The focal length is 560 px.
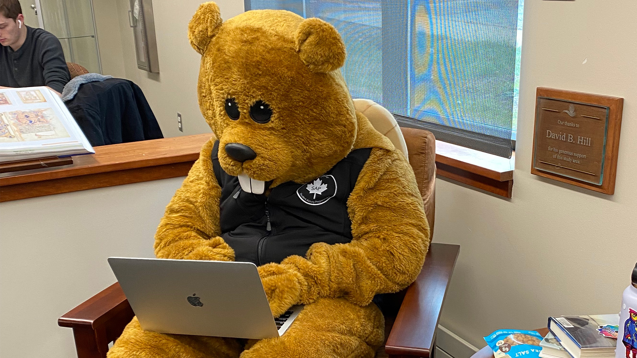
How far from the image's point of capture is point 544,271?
4.33ft

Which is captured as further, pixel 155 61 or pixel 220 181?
pixel 155 61

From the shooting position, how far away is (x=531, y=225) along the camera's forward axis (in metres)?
1.33

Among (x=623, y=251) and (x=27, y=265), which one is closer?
(x=623, y=251)

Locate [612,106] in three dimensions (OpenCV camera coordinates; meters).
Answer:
(0.56, -0.14, 1.08)

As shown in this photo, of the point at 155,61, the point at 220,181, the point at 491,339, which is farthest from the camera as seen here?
the point at 155,61

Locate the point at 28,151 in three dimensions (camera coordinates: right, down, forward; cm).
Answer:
(-73, -7, 140)

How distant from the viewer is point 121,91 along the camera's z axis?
220 cm

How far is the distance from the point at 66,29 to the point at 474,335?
368 centimetres

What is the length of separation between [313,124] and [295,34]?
181 millimetres

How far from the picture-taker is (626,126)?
107 centimetres

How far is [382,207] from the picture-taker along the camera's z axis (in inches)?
48.0

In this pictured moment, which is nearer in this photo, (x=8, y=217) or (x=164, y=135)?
(x=8, y=217)

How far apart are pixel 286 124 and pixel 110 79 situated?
1.35m

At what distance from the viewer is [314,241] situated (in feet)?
4.11

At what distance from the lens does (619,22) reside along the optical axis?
1.05 m

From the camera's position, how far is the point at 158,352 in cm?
111

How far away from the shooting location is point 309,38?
108 cm

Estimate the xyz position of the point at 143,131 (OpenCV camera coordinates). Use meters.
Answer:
(-0.72, -0.20, 2.31)

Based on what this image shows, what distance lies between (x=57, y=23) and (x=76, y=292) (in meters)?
3.03

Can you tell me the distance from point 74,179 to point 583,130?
125cm

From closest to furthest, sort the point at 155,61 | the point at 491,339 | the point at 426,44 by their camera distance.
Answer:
the point at 491,339 < the point at 426,44 < the point at 155,61

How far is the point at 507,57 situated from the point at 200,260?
2.91 feet
